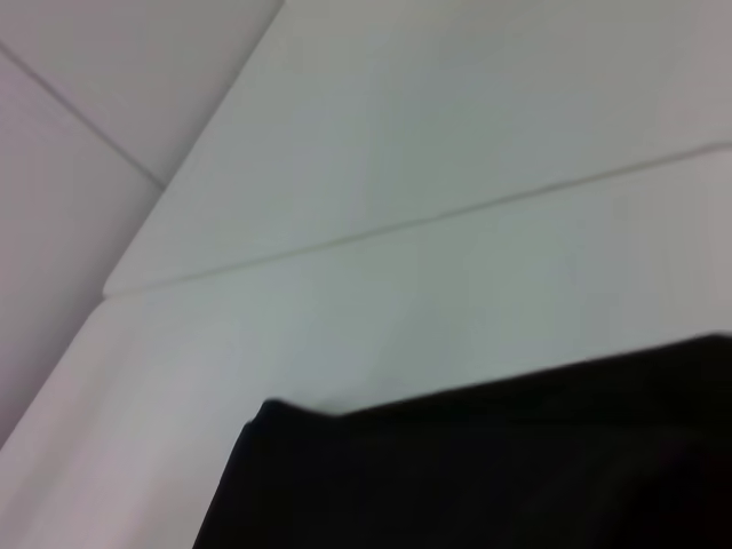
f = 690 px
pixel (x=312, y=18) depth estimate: 93.1 centimeters
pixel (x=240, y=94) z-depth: 93.5 centimeters
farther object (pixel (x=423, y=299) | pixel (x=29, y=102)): pixel (x=29, y=102)
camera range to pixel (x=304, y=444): 38.8 centimeters
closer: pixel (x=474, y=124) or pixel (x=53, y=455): pixel (x=474, y=124)
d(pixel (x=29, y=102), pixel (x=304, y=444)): 62.0 centimeters
